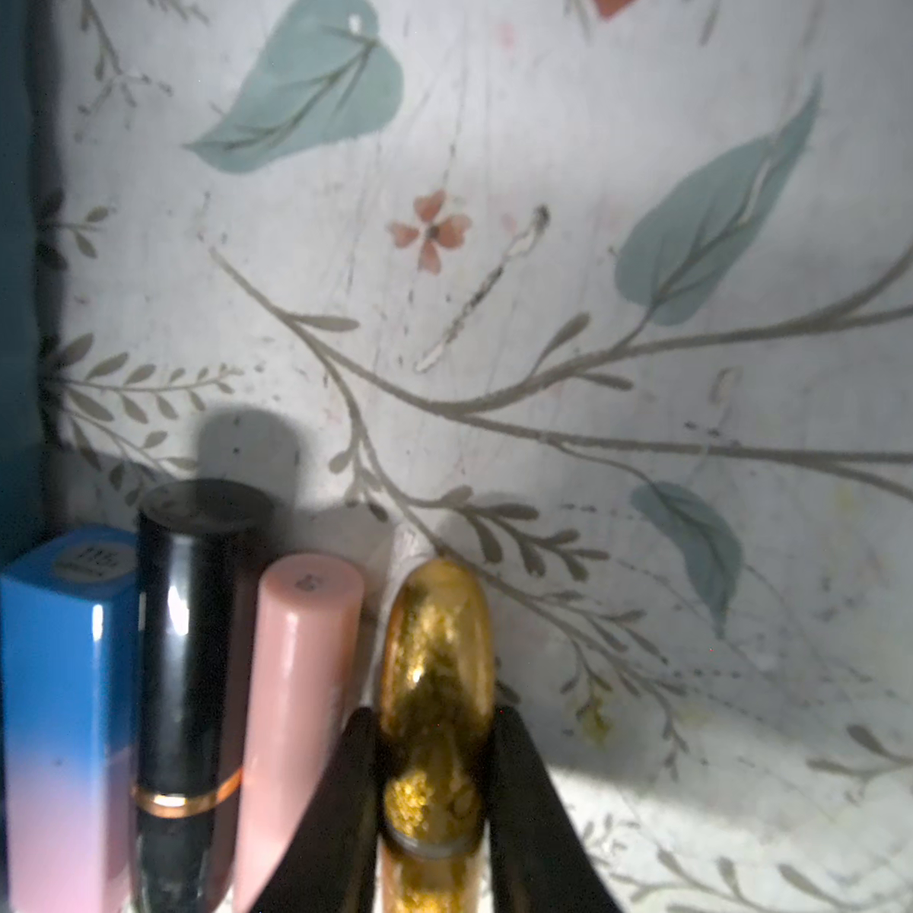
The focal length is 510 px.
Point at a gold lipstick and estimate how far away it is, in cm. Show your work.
Pixel: (436, 686)
Edge pixels: (381, 736), (488, 736)
Apparent size = 488 - 381 = 107 px
Physical size ≈ 1.6 cm
Depth = focal length × physical size / apparent size = 510 × 1.6 / 107 = 7.6 cm
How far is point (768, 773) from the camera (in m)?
0.090
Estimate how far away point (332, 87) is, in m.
0.075
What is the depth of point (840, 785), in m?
0.088
